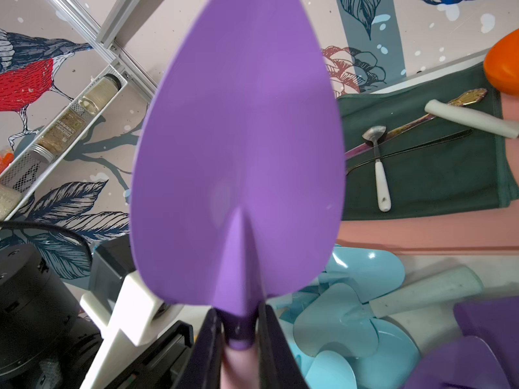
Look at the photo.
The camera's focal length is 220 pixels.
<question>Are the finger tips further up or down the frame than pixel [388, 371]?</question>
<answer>Up</answer>
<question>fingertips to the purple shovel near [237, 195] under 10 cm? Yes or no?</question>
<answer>Yes</answer>
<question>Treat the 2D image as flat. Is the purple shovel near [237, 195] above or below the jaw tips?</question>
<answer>Above</answer>
